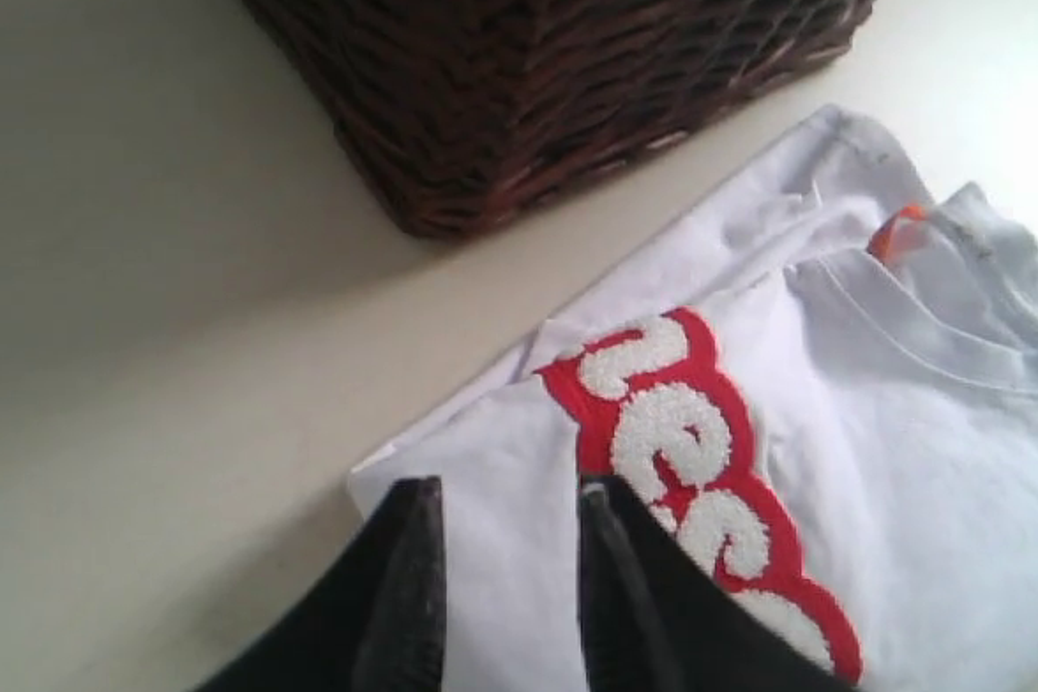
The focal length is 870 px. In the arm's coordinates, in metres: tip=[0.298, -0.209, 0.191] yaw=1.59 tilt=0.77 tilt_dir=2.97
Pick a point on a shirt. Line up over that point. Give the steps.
Shirt: at (931, 438)
Where the gripper would land: (395, 623)
Offset right in the image ≈ 0.210 m
Offset up in the image ≈ 0.073 m
Image right, in the arm's axes = (cos(yaw), sin(yaw)) = (cos(1.59), sin(1.59)) = (-0.019, 1.000)
Image up, in the arm's axes = (-sin(yaw), cos(yaw)) = (-1.000, -0.019)
Move = offset right × image right + offset up × image up = 0.210 × (-0.019, 1.000) + 0.073 × (-1.000, -0.019) = (-0.077, 0.209) m
Target = tip + move = (0.298, -0.209) + (-0.077, 0.209) = (0.221, 0.000) m
Length of the move = √((-0.077)² + 0.209²) = 0.223 m
Lined up already (within 0.02 m)? 0.223 ≥ 0.02, so no
